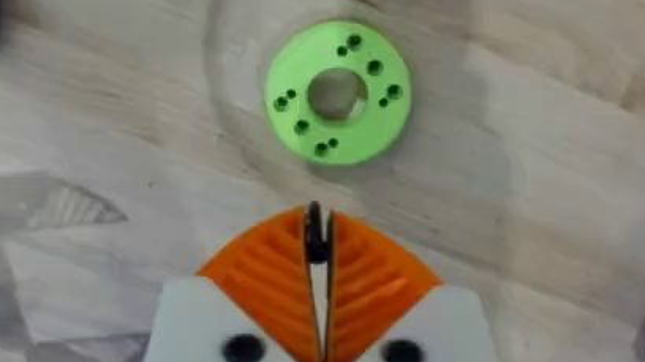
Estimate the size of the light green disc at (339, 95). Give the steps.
True size ≈ 8.8 cm
Edge pixels: (339, 21), (339, 165)
Size in pixels = 165 − 21 = 144 px
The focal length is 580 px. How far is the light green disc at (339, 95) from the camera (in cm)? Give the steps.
Distance = focal length × true size / size in pixels = 580 × 8.8 / 144 = 35.4 cm
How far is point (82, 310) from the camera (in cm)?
44.5
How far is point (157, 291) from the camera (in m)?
0.436
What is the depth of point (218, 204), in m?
0.406
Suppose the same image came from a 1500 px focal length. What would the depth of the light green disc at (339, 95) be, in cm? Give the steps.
Distance = focal length × true size / size in pixels = 1500 × 8.8 / 144 = 91.7 cm
